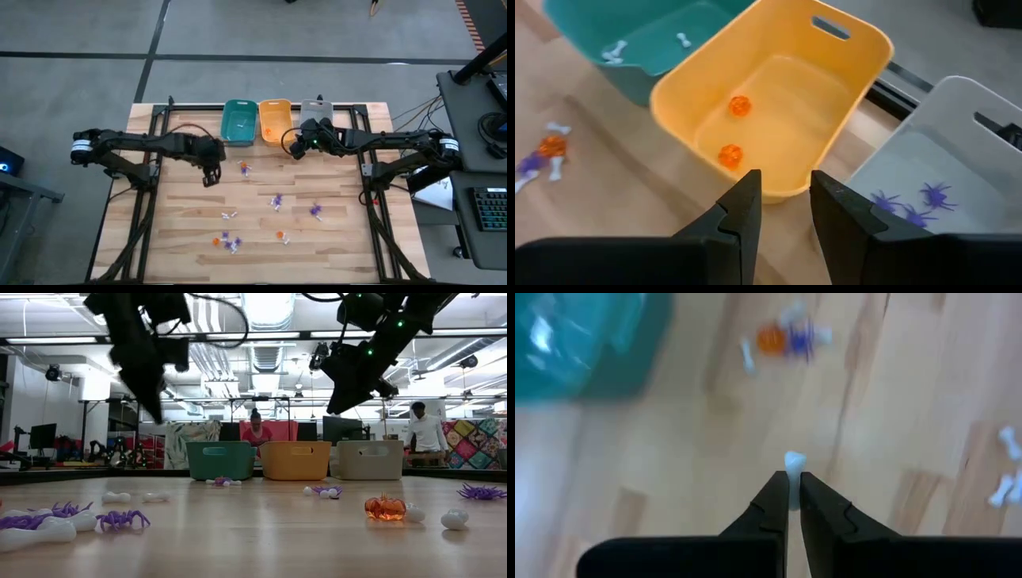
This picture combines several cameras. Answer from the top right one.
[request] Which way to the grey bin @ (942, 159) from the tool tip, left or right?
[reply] My answer: right.
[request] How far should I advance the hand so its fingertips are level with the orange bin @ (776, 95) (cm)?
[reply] That'd be 20.2cm.
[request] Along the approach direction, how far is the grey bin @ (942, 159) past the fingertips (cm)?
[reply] 15.0cm or so.
